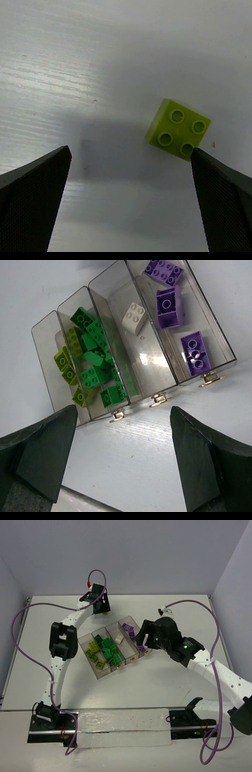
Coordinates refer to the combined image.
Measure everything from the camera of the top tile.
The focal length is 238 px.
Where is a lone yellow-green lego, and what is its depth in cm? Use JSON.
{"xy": [178, 129], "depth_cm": 15.2}
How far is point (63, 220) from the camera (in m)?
0.173
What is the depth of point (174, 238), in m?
0.184
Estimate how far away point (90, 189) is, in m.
0.172
